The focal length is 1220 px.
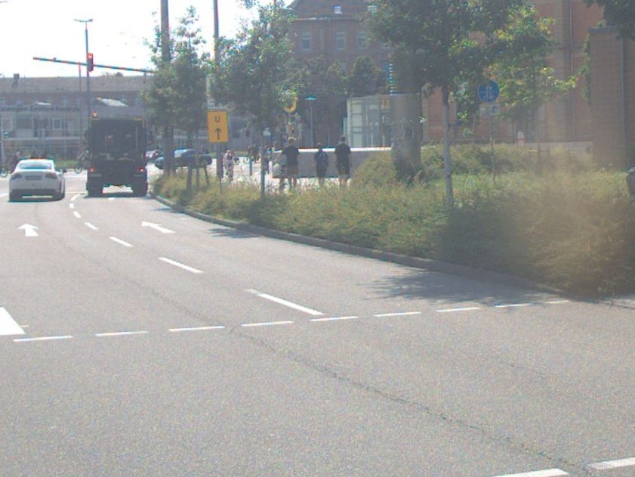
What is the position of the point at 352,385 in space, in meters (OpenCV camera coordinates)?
(0.25, 0.98, 8.66)

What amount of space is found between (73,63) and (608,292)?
161 feet

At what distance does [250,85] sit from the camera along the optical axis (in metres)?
28.7

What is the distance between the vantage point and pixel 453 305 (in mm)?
13184

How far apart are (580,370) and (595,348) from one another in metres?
1.08

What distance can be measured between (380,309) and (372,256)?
6763 mm

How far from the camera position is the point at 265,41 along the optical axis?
94.2 ft

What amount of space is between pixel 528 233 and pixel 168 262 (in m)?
6.68

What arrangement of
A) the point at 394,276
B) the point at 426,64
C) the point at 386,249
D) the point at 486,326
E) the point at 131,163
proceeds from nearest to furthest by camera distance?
the point at 486,326
the point at 394,276
the point at 426,64
the point at 386,249
the point at 131,163

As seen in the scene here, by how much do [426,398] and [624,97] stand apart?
3329 cm

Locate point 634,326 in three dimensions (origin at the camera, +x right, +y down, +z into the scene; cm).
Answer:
(292, 78, 1109)

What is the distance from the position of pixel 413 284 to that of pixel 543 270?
1715 mm

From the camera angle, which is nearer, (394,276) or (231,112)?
(394,276)

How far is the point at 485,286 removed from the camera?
1491 centimetres

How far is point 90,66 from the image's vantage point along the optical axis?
5925 cm

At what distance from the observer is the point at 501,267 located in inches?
611

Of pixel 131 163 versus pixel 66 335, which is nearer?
pixel 66 335

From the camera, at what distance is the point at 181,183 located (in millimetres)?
43621

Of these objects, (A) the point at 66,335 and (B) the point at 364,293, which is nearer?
(A) the point at 66,335

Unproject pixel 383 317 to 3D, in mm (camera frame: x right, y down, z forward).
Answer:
(660, 752, 12182)

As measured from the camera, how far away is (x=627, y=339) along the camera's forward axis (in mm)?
10373

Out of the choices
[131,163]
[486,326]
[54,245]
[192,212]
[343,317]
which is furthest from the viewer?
[131,163]

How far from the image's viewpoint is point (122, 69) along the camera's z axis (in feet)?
196
